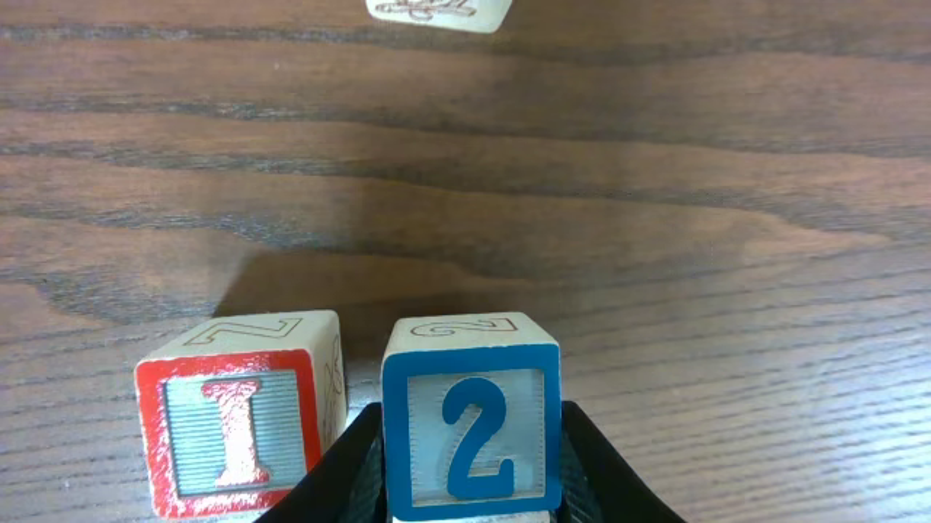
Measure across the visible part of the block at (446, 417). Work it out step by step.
True size ≈ 2.9 cm
Edge pixels: (383, 421), (560, 411)
Apparent size = √((560 − 383)² + (421 − 411)²) = 177 px
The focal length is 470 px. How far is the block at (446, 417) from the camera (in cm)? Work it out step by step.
Distance from the camera = focal length × true size ÷ apparent size = 470 × 2.9 ÷ 177 = 7.7 cm
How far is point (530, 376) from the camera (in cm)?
7.9
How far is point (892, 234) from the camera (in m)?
0.128
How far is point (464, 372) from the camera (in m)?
0.077
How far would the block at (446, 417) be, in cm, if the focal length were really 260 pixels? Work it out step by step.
Distance from the camera = focal length × true size ÷ apparent size = 260 × 2.9 ÷ 177 = 4.3 cm
